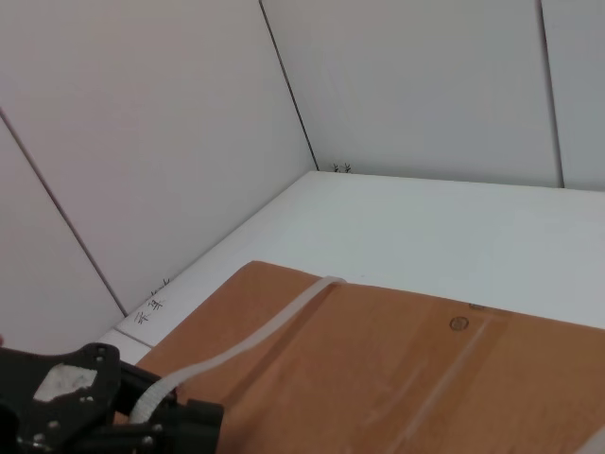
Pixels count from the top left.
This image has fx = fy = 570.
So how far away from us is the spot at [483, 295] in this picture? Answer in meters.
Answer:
0.590 meters
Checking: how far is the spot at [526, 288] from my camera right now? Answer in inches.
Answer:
22.7 inches
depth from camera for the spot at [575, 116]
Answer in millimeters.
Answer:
650 millimeters
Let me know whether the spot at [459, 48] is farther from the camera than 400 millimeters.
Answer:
yes
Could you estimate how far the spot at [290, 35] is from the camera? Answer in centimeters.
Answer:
88.4 centimeters
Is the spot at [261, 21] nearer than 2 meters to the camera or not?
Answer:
yes
